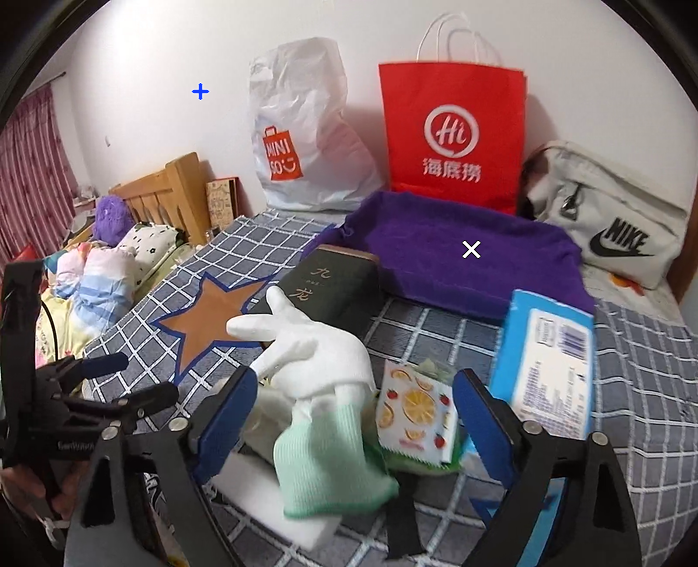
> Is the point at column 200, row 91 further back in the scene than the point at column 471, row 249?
yes
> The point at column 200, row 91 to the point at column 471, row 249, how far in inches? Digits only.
36.3
